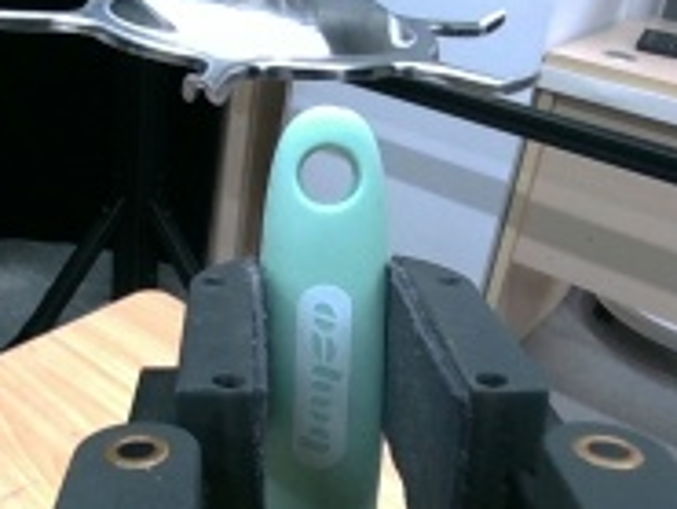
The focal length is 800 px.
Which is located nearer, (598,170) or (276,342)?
(276,342)

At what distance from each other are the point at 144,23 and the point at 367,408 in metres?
0.105

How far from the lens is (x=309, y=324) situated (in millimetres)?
105

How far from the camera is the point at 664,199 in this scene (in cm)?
147.2

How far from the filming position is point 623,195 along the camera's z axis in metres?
1.512

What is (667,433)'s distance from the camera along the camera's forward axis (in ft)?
5.824

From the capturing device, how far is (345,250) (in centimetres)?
10.2

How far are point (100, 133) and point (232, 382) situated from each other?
198.4 centimetres

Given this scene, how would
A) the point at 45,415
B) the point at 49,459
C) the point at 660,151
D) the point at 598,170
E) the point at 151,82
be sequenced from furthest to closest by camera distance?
the point at 151,82 > the point at 598,170 > the point at 660,151 > the point at 45,415 > the point at 49,459

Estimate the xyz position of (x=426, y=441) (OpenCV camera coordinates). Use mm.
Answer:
(9, 20, 87)

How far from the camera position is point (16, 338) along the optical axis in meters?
1.626

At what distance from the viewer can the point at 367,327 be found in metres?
0.107

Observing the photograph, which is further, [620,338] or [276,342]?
[620,338]

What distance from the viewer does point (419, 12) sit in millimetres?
1565

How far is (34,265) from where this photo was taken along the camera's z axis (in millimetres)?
1969

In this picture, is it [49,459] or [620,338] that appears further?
[620,338]

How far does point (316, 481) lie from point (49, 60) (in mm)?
1819

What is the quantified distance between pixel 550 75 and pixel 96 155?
1105 millimetres

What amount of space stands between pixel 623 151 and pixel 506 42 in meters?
0.431

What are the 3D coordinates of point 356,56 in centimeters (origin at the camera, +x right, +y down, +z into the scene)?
(0.3, -4.2, 17.2)

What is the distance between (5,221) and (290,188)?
6.228ft

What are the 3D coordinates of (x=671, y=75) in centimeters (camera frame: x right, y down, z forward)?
(56.5, -30.7, 143.8)

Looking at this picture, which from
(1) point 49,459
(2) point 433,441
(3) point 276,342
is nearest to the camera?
(2) point 433,441
